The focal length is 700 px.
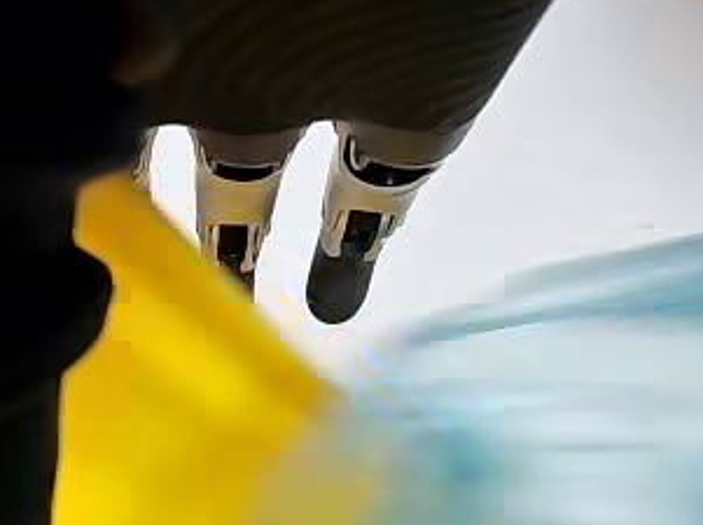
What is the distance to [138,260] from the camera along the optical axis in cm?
16.2

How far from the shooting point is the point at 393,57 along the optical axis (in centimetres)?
8.5

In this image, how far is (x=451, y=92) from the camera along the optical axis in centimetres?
9.6

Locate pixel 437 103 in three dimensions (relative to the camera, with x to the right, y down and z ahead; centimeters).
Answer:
(1.0, -2.0, 9.8)

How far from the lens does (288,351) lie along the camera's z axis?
190 mm

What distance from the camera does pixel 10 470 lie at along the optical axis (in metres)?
0.053

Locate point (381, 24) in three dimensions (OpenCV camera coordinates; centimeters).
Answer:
(0.2, -2.4, 8.0)

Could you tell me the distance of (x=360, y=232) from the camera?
14.9cm

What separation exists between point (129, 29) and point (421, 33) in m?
0.035

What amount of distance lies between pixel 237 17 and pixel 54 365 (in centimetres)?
4.0

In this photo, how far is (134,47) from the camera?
6.0cm

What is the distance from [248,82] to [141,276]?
0.295 ft

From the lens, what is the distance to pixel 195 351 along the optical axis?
17.6 centimetres

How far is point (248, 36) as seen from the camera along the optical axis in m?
0.077

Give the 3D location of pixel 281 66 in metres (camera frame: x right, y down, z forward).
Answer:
(-0.008, -0.022, 0.082)
